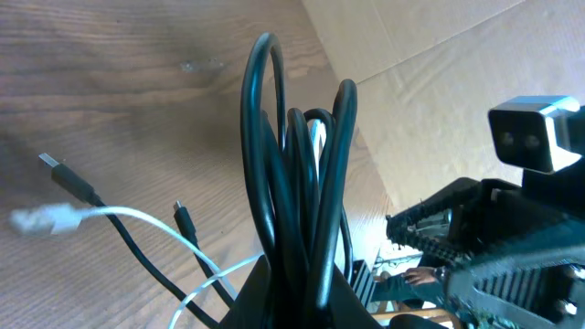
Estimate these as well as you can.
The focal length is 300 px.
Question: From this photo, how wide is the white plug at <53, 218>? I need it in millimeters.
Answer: Close to 21 millimeters.

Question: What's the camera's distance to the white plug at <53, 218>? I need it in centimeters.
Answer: Roughly 22.6 centimeters.

